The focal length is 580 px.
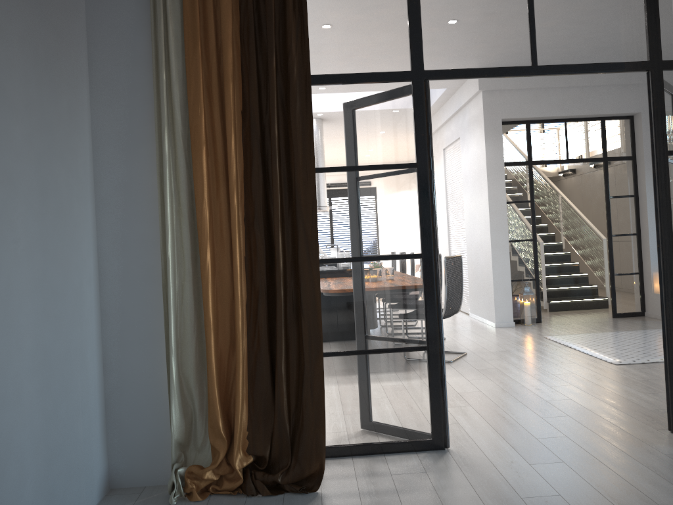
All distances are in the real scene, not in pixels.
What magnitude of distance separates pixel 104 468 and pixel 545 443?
2.38 meters

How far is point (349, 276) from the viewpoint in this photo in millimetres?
3283

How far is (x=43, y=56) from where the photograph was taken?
2495 mm

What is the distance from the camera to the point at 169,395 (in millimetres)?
2938

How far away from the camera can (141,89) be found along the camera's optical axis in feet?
9.94

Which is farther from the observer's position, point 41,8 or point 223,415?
point 223,415

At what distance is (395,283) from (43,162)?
73.6 inches

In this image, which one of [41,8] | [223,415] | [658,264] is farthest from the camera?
[658,264]

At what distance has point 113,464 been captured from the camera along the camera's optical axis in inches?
118

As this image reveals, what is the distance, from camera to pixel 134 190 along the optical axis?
302 centimetres

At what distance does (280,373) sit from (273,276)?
0.48m

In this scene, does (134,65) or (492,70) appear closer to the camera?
(134,65)

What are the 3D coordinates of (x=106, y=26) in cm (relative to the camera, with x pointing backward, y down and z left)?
(-303, -109, 119)

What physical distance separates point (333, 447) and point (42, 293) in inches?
69.0

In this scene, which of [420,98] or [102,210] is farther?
[420,98]

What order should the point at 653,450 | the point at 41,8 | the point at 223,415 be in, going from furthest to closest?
the point at 653,450, the point at 223,415, the point at 41,8

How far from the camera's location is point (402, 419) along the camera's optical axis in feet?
10.8

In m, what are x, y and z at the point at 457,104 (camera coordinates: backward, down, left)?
(-8.59, -1.95, -1.79)

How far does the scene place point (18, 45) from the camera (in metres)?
2.28

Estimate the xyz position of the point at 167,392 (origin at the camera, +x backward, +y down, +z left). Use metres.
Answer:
(-3.01, 0.80, 0.87)

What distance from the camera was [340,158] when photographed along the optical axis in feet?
10.8

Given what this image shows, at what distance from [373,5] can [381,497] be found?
2598mm

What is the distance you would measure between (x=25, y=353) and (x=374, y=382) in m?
1.80
